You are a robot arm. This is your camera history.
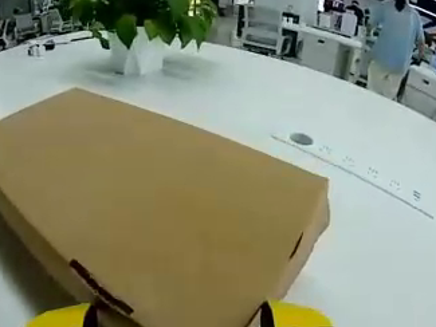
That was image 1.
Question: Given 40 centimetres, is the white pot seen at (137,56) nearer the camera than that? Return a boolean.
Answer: false

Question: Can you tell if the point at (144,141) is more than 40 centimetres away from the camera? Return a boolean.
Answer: false

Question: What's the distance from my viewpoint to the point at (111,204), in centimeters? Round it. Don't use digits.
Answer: fourteen centimetres

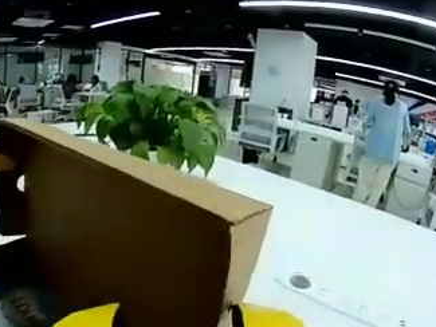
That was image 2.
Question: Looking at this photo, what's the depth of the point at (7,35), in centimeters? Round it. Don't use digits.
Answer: four hundred fifty-nine centimetres

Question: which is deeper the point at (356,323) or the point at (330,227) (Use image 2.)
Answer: the point at (330,227)

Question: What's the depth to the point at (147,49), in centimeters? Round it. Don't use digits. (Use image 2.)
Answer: five hundred fifty-two centimetres

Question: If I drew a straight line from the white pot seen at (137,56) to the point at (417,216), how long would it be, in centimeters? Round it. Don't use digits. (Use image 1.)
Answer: sixty-six centimetres

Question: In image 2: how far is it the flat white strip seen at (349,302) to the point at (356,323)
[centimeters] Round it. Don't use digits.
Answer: five centimetres

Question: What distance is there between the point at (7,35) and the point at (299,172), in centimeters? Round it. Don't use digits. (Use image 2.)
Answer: six hundred fifty-one centimetres

